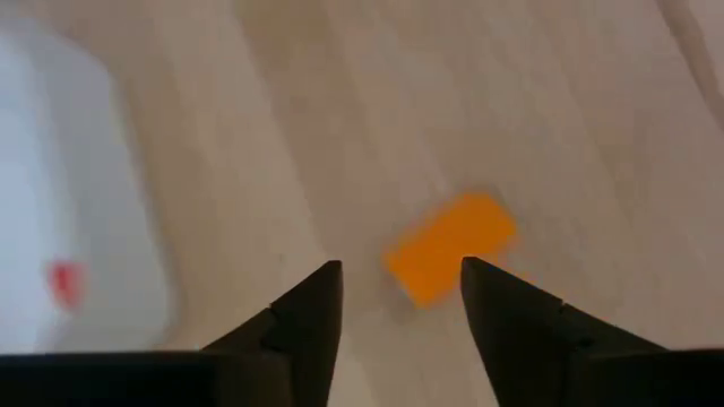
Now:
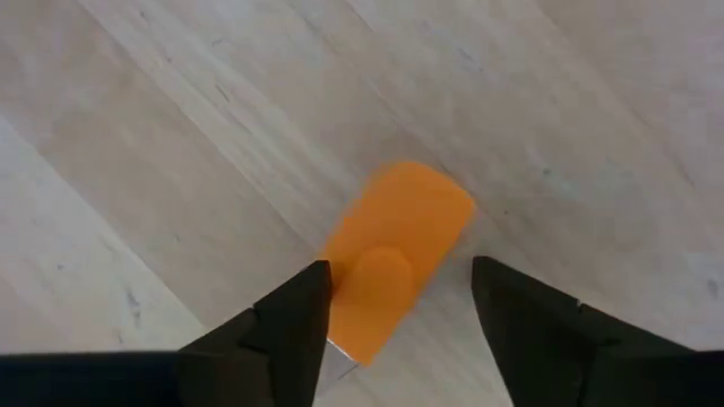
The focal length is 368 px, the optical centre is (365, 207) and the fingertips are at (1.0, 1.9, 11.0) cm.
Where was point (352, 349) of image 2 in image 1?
[413, 290]
